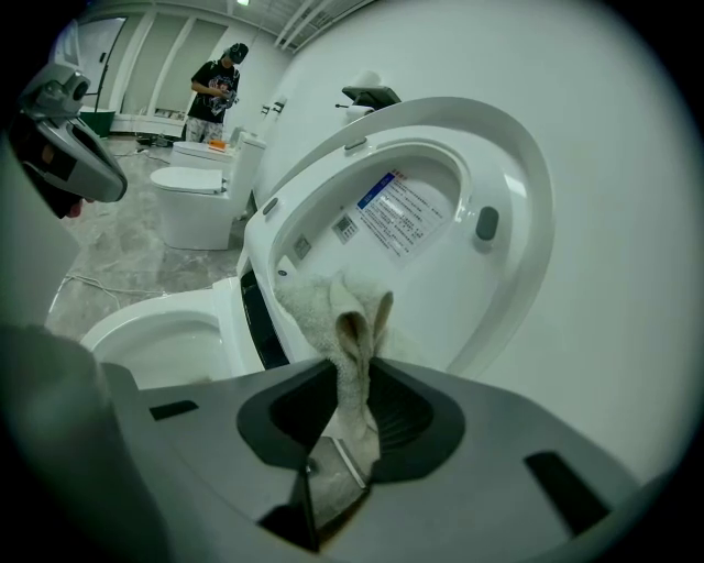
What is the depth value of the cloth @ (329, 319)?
105 millimetres.

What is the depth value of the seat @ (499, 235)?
124 millimetres.

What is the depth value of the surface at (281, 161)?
1043 millimetres.

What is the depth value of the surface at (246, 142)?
566 millimetres.

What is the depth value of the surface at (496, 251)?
124 millimetres.

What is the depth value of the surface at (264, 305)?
292 millimetres.

